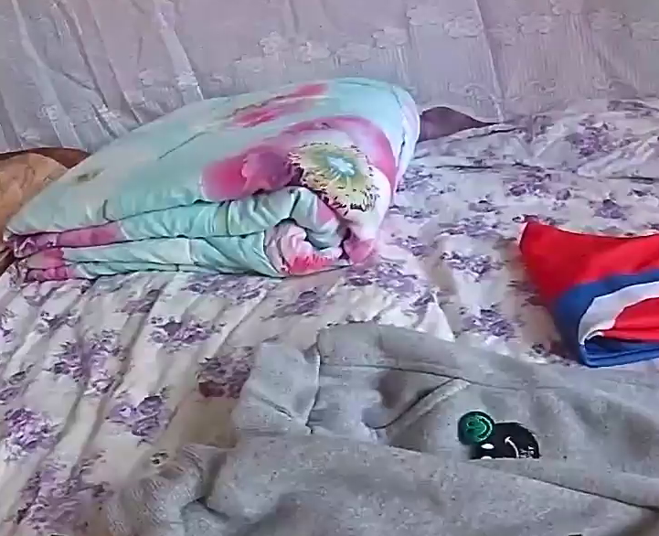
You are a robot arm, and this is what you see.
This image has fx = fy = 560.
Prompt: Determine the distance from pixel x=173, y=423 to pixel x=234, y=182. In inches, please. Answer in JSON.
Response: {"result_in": 10.2}

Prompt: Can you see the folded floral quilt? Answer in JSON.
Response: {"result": true}

